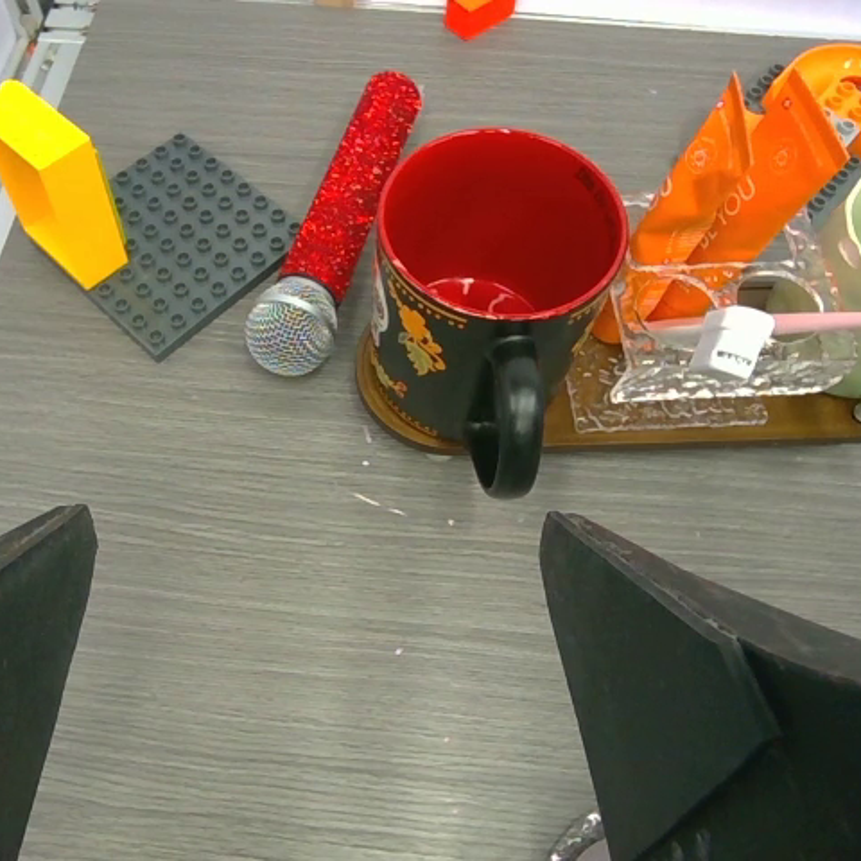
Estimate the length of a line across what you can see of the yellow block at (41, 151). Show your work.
Real span ≈ 11.6 cm
Endpoints: (7, 81), (104, 281)
Apparent span = √((104 - 7)² + (281 - 81)²) = 222 px
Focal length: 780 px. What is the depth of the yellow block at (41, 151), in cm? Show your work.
Distance = focal length × real span / apparent span = 780 × 11.6 / 222 = 40.8 cm
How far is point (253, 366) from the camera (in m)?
0.45
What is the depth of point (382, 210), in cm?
32.2
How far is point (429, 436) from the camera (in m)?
0.40
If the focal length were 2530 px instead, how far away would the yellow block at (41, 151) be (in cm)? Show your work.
Distance = focal length × real span / apparent span = 2530 × 11.6 / 222 = 132.2 cm
